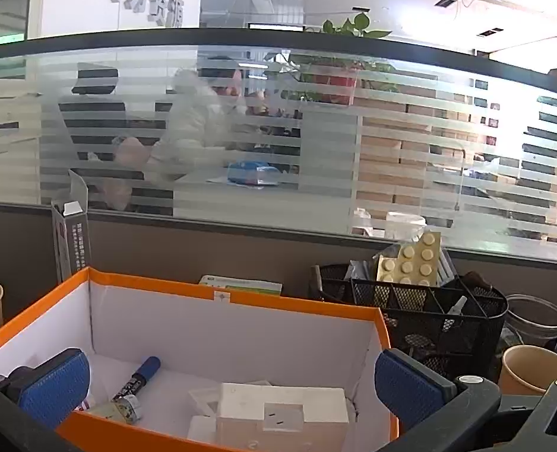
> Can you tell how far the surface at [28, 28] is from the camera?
~121cm
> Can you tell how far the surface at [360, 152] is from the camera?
~47cm
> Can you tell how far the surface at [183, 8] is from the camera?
~403cm
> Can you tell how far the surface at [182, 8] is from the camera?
~403cm
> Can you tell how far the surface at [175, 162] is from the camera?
~49cm
